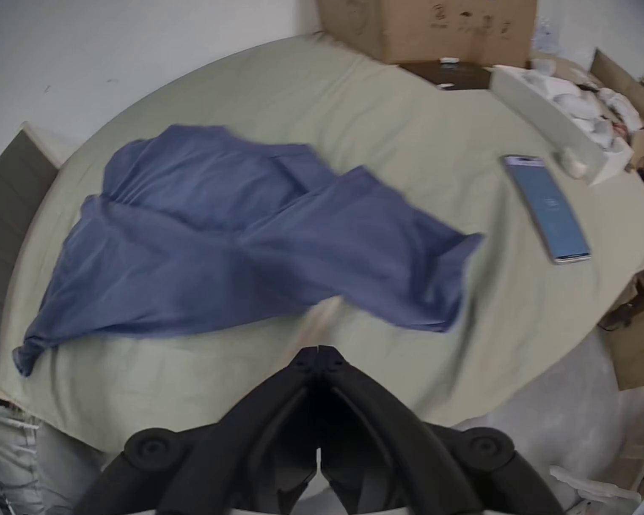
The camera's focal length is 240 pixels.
### So which is further, the surface at (463,147) or the surface at (453,387)?
the surface at (463,147)

### Identify the one closer to the camera: the surface at (420,58) or the surface at (300,108).
the surface at (300,108)

### Along the viewing direction, how far away is the surface at (366,360)?
around 16.4 centimetres

